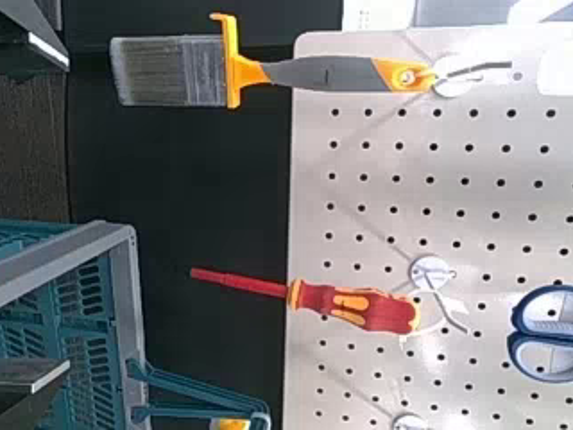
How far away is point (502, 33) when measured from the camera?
32.5cm

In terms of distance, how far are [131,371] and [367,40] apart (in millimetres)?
346

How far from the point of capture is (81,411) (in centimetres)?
33.9

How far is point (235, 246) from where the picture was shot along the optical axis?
0.415m

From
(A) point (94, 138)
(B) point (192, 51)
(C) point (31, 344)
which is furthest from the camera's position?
(A) point (94, 138)

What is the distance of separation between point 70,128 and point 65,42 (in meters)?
0.090

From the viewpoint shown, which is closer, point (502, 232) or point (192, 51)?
point (192, 51)

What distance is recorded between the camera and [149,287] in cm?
44.0

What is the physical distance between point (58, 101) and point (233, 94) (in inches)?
9.85

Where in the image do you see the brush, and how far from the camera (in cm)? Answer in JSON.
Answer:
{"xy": [235, 72], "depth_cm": 27.4}

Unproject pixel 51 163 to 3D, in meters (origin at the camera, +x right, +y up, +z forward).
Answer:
(-0.258, 0.056, 0.407)

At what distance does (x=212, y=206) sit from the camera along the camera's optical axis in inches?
16.10

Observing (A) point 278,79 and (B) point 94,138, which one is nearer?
(A) point 278,79

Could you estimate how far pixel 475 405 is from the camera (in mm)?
395

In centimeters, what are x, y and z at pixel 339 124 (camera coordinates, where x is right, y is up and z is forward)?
(4.7, 8.2, 35.8)

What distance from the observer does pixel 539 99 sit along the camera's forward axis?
1.083 feet

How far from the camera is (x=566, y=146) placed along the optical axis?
1.098 ft

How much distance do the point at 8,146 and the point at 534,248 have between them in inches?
19.64
